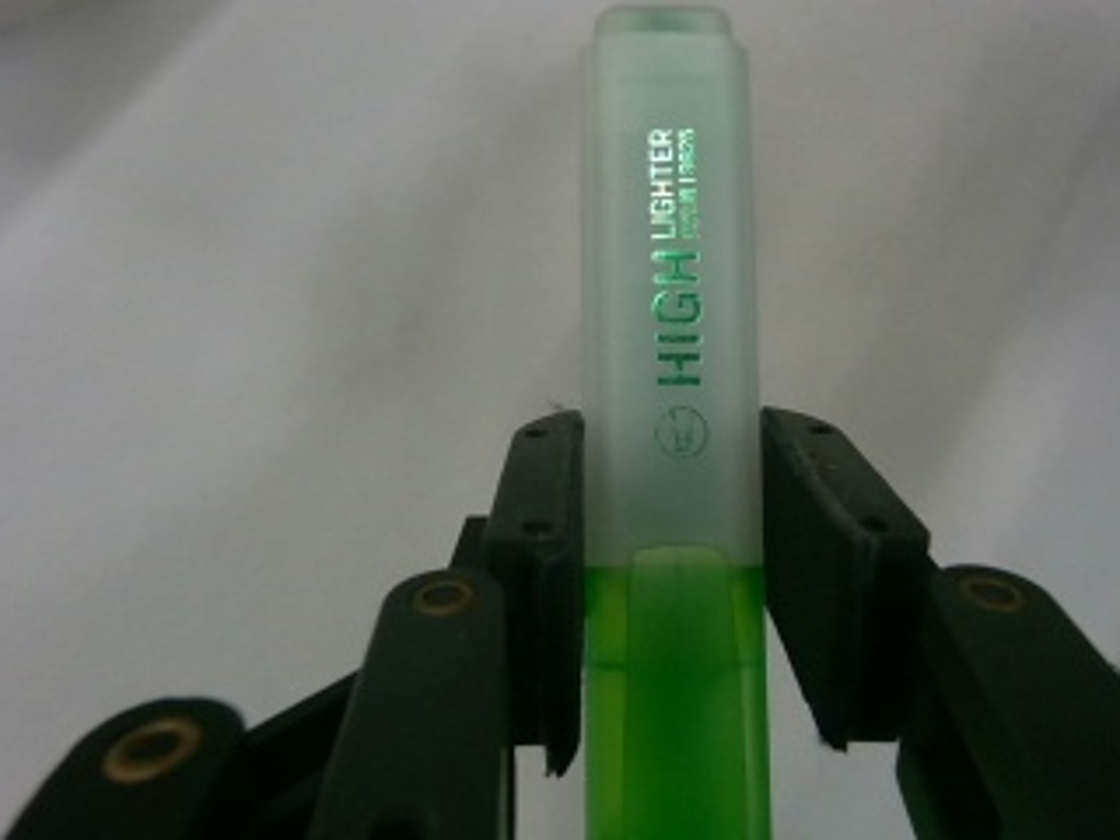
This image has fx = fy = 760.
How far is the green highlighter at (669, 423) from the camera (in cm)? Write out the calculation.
Real span ≈ 1.9 cm
Edges: (590, 424), (754, 422)
Span in the image = √((754 − 590)² + (424 − 422)²) = 164 px
Distance = focal length × real span / span in the image = 760 × 1.9 / 164 = 8.8 cm
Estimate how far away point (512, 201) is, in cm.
17.9
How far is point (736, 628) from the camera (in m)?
0.084
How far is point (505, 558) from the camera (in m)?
0.072
